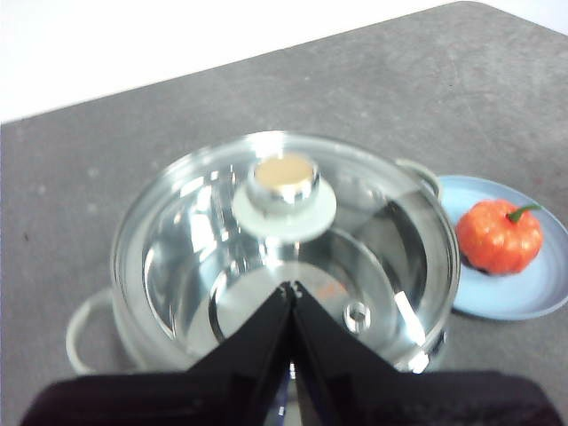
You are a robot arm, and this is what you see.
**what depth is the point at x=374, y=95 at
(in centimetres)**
In camera coordinates, the point at x=374, y=95 has a depth of 69.3 cm.

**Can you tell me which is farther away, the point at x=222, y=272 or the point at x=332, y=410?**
Ranking the point at x=222, y=272 and the point at x=332, y=410 by depth, the farther comes out as the point at x=222, y=272.

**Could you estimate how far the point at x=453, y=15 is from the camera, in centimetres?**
The distance from the camera to the point at x=453, y=15 comes out to 95.2 cm.

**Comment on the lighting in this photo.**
The scene is brightly lit, with many small reflections shining on the clear lid and metal.

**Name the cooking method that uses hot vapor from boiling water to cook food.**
Steaming

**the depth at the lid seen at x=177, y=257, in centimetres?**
Seen from the camera, the lid seen at x=177, y=257 lies at a depth of 33.6 cm.

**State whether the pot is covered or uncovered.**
Covered

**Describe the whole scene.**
A metal pot with a clear lid sits on a dark grey surface, with a light blue plate beside it holding an orange-red, pumpkin-like item with a green stem. The dark jaws of a gripper reach in from the bottom of the view.

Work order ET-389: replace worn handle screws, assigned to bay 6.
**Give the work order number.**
ET-389

